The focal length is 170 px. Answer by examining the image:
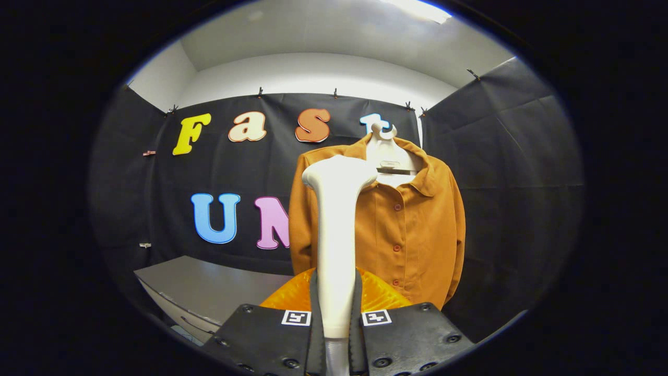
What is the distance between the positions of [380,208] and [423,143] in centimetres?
109.2

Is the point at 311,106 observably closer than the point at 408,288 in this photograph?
No

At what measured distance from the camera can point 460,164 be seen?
79.1 centimetres

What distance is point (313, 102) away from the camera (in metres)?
0.97

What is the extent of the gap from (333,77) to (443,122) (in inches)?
36.01

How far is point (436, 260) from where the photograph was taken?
0.35 metres

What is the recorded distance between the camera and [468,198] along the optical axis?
715 millimetres

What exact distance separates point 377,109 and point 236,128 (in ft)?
3.15

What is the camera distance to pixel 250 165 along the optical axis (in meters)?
0.85

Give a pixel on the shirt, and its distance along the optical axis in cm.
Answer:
[412, 230], 35.4 cm

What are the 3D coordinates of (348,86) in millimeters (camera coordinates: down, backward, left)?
(-947, -1052, -84)

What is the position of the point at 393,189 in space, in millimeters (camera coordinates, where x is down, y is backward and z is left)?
(-12, -351, -118)

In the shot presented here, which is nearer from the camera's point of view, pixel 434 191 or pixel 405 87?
pixel 434 191

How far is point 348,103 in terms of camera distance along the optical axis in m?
1.02

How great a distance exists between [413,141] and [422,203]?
0.94 metres

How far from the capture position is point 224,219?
0.78 meters

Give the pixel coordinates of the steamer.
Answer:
(336,219)

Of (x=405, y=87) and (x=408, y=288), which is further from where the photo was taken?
(x=405, y=87)

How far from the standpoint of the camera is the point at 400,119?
1.10 m
